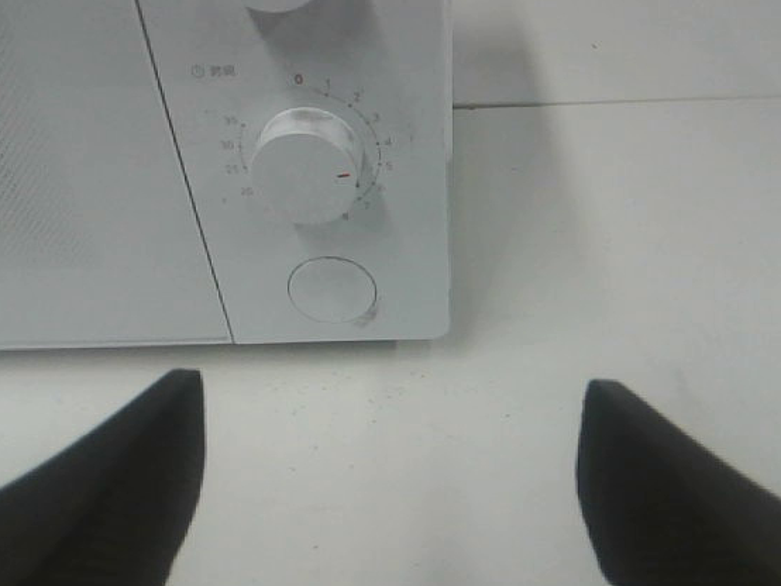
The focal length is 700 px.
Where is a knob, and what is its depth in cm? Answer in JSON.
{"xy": [306, 166], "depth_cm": 23.0}
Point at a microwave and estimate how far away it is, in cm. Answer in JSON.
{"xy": [199, 117], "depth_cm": 23.7}
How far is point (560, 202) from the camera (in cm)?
39.5
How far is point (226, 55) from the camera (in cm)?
22.3
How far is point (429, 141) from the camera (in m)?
0.24
